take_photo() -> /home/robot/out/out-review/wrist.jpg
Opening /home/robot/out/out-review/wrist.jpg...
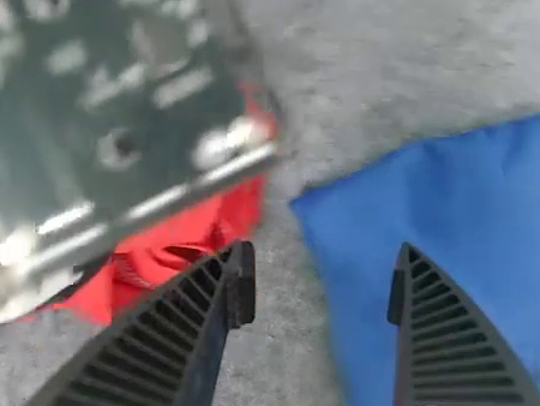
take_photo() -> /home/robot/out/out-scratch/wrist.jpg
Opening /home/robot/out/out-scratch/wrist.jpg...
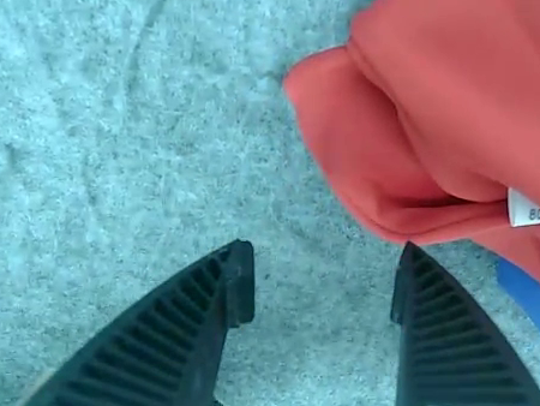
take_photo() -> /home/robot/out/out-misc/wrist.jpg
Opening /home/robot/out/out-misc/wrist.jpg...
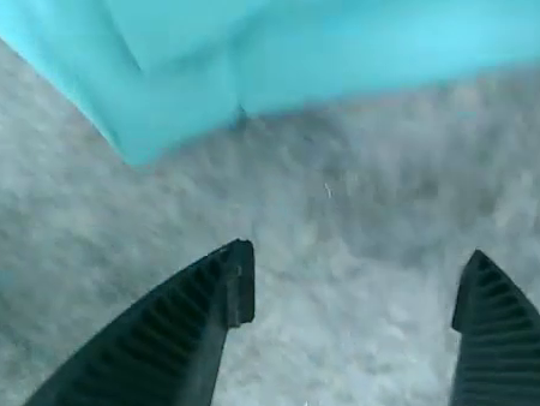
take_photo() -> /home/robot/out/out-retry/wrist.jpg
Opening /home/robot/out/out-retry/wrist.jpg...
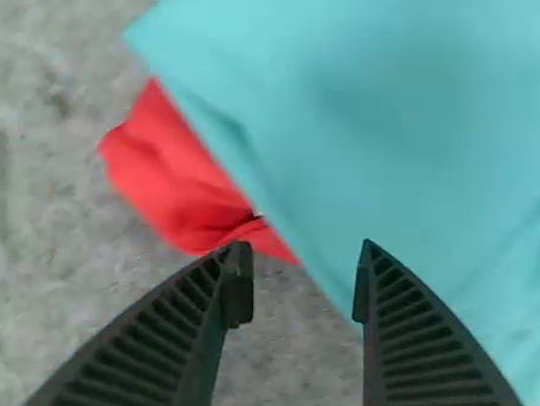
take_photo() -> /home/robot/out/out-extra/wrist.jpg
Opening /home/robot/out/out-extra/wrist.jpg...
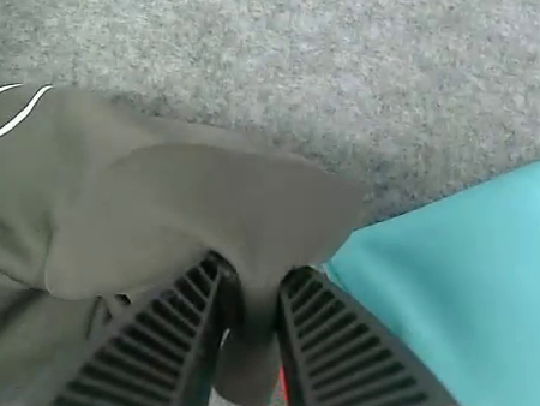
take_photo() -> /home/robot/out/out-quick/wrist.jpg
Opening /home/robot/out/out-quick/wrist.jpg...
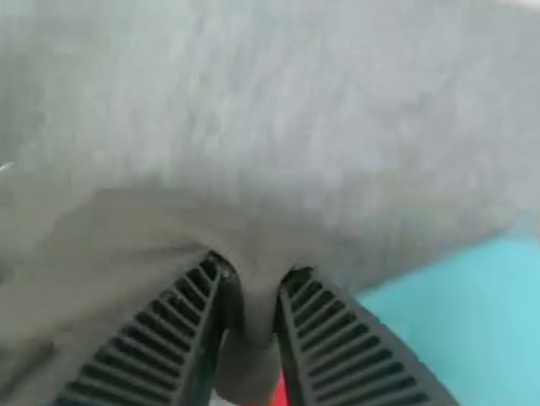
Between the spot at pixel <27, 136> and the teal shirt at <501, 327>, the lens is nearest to the teal shirt at <501, 327>.
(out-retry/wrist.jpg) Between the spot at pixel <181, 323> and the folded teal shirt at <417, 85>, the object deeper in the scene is the folded teal shirt at <417, 85>.
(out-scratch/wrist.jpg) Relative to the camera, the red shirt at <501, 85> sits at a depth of 13.1 cm.
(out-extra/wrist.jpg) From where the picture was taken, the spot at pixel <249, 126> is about 29.9 cm away.
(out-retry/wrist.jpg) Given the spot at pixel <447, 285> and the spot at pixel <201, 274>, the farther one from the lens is the spot at pixel <447, 285>.
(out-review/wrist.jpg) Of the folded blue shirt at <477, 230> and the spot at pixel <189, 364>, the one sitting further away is the folded blue shirt at <477, 230>.
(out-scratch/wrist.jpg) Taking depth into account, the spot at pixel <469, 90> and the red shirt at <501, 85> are 0.8 cm apart.
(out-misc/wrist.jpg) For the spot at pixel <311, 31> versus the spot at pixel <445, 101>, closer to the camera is the spot at pixel <311, 31>.
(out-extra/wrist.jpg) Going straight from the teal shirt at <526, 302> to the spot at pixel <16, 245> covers 21.3 cm.
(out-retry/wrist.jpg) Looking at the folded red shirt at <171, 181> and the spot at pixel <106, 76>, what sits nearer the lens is the folded red shirt at <171, 181>.
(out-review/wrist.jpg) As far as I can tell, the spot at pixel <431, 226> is 25.8 cm from the camera.
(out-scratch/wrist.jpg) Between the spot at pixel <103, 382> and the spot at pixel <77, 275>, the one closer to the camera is the spot at pixel <103, 382>.
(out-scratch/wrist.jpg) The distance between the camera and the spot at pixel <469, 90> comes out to 13.0 cm.
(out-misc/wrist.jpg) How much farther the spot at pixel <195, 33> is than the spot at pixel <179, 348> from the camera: 2.9 cm.
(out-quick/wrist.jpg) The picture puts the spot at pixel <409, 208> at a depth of 34.9 cm.
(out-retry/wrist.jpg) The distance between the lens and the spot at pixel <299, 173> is 17.6 cm.
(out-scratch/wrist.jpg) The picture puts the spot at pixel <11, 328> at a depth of 23.3 cm.
